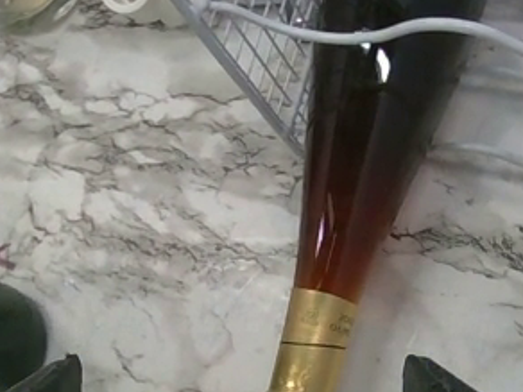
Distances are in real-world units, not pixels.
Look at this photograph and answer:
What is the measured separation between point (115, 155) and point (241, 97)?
3.24 inches

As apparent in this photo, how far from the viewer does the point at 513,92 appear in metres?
0.347

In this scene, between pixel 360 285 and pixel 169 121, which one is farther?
pixel 169 121

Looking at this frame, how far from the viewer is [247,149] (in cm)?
39.0

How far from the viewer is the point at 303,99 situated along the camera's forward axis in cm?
38.3

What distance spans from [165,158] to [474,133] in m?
0.169

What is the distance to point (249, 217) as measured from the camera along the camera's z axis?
0.374 meters

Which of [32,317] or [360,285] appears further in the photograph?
[32,317]

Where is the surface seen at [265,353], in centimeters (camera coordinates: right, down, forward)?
(0.2, 7.9, 34.4)

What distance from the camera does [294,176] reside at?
37.4 centimetres

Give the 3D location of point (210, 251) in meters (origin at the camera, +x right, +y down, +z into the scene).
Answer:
(-0.027, 0.030, 0.375)

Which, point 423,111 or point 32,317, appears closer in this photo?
point 423,111

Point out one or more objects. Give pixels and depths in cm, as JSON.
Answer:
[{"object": "gold foil cap", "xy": [310, 369], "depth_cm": 28.7}]

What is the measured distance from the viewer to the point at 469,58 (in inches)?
14.30

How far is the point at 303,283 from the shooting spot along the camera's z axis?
0.299 meters

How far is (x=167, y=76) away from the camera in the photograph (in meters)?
0.427

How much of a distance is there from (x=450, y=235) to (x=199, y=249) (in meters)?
0.131
